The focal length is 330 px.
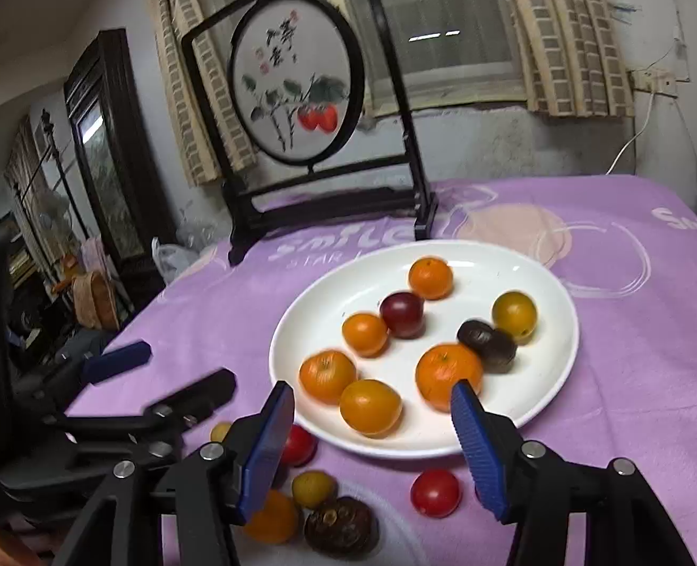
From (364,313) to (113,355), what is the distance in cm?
19.8

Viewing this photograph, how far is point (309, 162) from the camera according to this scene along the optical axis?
0.500 m

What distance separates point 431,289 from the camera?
0.998 feet

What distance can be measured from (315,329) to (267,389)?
7.5 centimetres

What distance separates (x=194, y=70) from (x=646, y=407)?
0.747 m

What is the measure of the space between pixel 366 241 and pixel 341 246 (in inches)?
1.44

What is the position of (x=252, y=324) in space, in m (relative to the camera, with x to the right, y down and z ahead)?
(-0.116, 0.048, 0.379)

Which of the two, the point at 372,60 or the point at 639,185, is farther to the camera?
the point at 372,60

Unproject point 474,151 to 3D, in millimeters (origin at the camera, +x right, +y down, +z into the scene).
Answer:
(404, -439, 959)

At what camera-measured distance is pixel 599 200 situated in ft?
1.200

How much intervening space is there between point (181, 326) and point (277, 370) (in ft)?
0.822

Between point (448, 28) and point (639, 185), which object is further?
point (448, 28)

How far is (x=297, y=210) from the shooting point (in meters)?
0.564

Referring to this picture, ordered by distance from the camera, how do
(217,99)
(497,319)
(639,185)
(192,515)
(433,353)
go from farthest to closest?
(217,99) → (639,185) → (497,319) → (433,353) → (192,515)

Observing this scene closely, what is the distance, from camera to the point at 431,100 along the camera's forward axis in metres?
0.921

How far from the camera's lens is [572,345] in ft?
0.593

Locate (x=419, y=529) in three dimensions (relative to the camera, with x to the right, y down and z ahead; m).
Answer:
(0.038, 0.140, 0.144)

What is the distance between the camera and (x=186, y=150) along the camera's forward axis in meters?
1.101

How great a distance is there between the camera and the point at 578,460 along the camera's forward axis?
0.456 ft

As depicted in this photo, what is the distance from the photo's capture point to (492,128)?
88.9 cm

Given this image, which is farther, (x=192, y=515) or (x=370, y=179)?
(x=370, y=179)

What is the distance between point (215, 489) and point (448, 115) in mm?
1100

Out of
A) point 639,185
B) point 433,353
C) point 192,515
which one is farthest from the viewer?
point 639,185
